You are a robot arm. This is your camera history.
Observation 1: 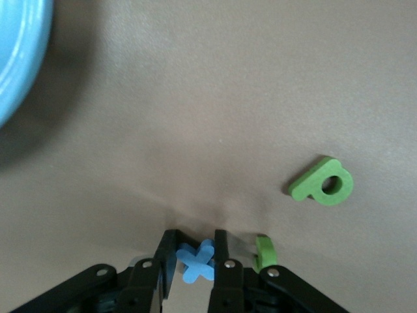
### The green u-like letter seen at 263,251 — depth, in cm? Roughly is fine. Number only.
15

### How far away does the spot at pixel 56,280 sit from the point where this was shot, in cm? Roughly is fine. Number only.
16

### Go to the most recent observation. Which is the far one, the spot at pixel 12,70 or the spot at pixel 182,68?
spot at pixel 182,68

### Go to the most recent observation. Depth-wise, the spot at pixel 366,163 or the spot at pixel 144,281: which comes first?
spot at pixel 144,281

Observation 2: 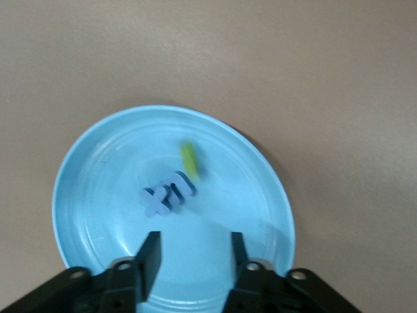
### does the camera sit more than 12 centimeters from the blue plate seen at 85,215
yep

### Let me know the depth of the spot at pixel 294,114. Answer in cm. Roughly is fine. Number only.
19

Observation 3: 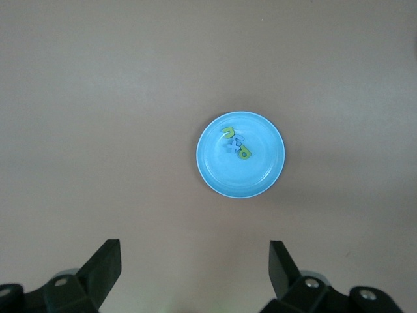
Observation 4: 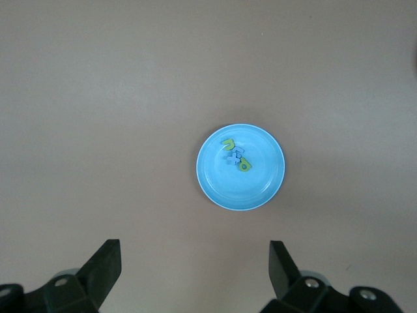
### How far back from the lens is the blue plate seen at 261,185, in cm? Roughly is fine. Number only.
59

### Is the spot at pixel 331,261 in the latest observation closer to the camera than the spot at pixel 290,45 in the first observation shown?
nope

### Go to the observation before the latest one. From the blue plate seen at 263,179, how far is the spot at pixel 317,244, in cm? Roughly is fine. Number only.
23

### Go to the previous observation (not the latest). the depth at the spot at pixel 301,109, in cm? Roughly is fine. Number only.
58

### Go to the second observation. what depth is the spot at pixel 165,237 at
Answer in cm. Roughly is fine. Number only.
22

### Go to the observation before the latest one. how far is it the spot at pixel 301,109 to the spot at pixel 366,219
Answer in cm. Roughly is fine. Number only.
32

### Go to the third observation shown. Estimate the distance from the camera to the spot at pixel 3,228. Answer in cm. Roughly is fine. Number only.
64

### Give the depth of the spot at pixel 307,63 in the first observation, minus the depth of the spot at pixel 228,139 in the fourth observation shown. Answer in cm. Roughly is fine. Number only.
-44

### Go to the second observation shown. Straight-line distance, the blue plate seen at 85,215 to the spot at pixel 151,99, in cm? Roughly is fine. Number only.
12

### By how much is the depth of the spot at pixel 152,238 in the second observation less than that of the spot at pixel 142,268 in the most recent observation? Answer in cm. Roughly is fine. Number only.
49

